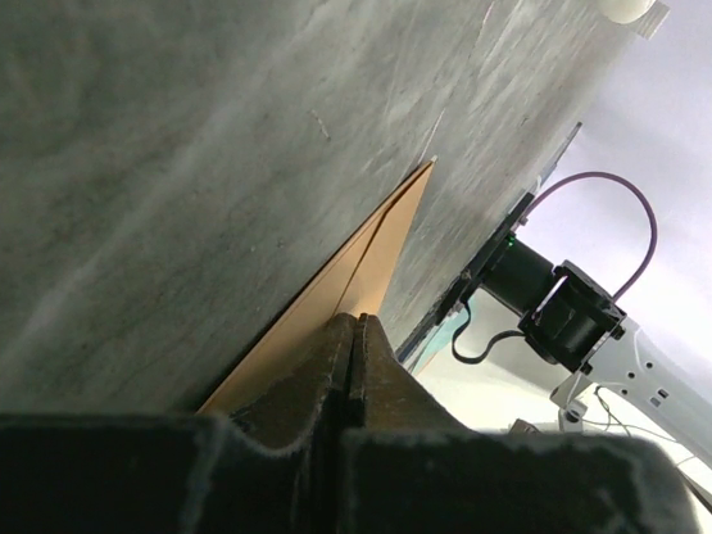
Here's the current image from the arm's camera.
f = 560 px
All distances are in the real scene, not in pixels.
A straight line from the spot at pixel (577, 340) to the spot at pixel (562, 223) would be 358 millimeters long.
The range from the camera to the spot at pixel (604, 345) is 519 millimeters.
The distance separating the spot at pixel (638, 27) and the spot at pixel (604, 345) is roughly 306 millimeters.
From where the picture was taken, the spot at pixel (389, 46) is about 72 millimeters away.
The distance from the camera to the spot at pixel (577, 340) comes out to 529 millimeters.
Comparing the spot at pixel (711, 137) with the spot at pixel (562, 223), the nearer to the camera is the spot at pixel (711, 137).
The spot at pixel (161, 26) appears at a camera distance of 39 millimeters.
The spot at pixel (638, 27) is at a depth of 315 millimeters.
